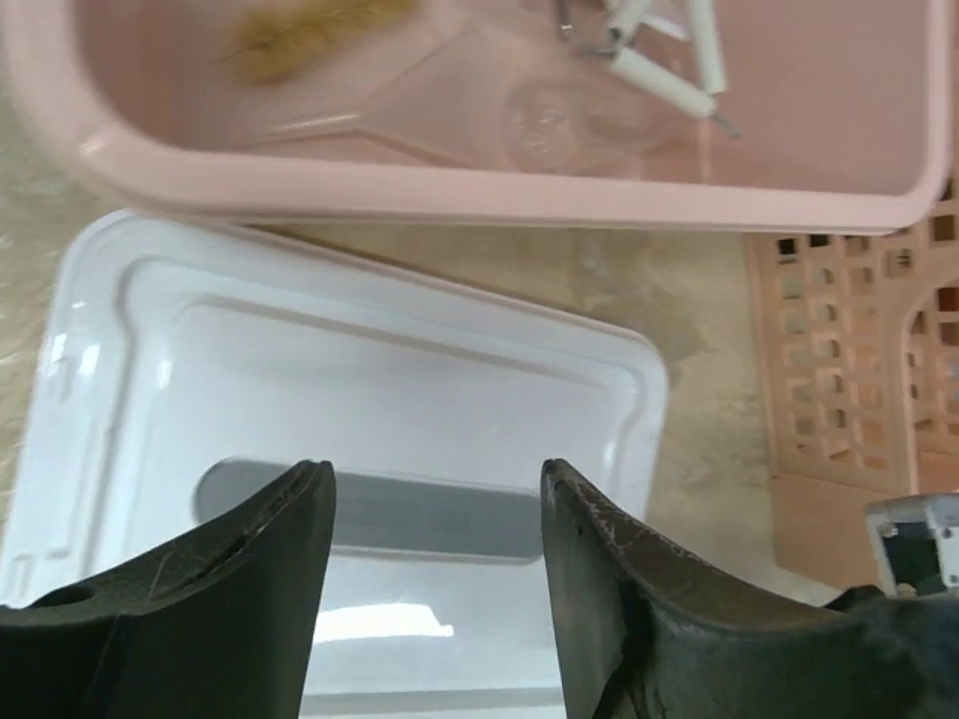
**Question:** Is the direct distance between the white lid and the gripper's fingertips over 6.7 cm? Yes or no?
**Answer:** yes

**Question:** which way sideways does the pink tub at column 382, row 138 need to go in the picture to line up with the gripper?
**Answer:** right

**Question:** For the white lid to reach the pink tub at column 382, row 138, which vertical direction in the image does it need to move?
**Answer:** up

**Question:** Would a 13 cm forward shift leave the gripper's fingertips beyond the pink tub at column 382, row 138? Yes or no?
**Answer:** no

